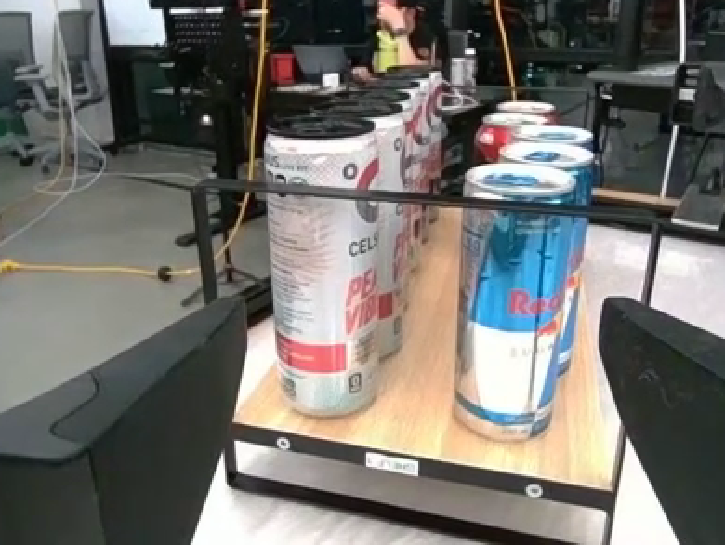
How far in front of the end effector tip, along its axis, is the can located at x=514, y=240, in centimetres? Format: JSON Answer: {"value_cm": 15.6}
